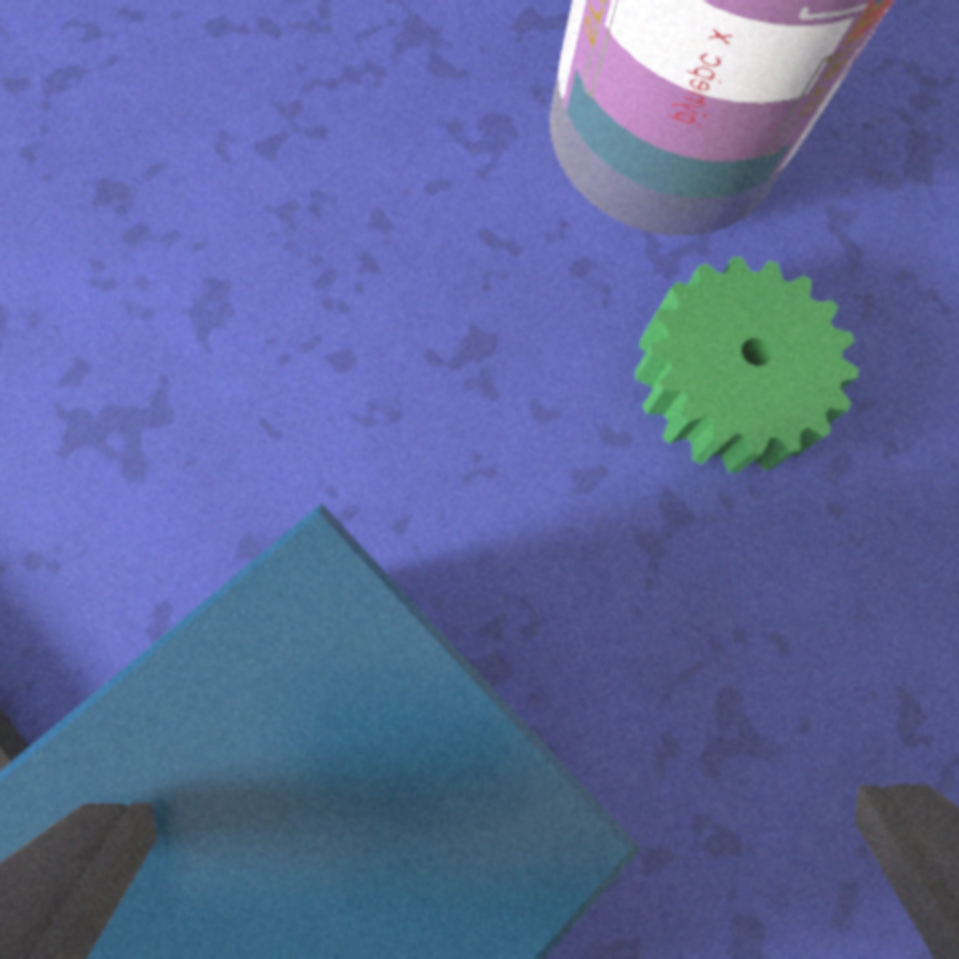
What distance along the pointing axis separates the jaws from the gear? Use a full sentence.
Answer: Looking down the gripper's axis, the fingertips are behind the gear by 0.089 m.
Approach-axis distance from fingertips to the cube, please. Use a full sentence.
Answer: Counting only the direction the gripper points, the cube is ahead of the jaw tips by 0.005 m.
In the left-right direction, how far is the cube from the fingers? Use a full sentence.
Answer: The left/right gap between the gripper fingers and the cube measures 0.023 m left.
How far forward along the gripper's axis does pixel (x=654, y=950) sit relative to the gripper's fingertips? Use a full sentence.
Answer: In the pointing direction, the distance still to close between the jaws and pixel (x=654, y=950) is 0.043 m.
My fingers vs the gear: how far apart, left to right? Use a full sentence.
Answer: The lateral offset of the gear from the gripper fingertips is 0.046 m right.
What's the horizontal offset of pixel (x=654, y=950) from the tool tip in this view? Use a full sentence.
Answer: The lateral move that lines the hand up with pixel (x=654, y=950) is 0.026 m right.
